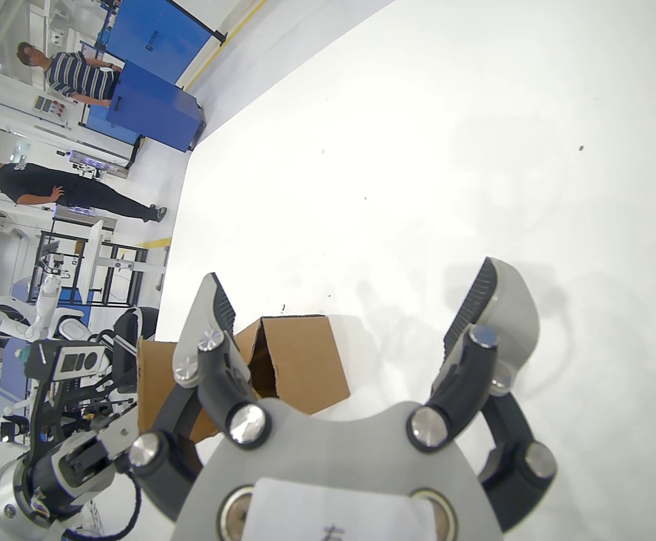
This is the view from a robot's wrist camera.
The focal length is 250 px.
| pixel (141, 87) camera range | 251.6 cm |
| greater camera distance (pixel (116, 225), pixel (161, 105)) | Pixel (116, 225) |
| camera-nearest of pixel (212, 317) and pixel (239, 235) | Pixel (212, 317) |
| pixel (485, 153) distance to camera | 20.1 cm |
| real distance pixel (161, 105) to pixel (212, 317) | 369.3 cm |
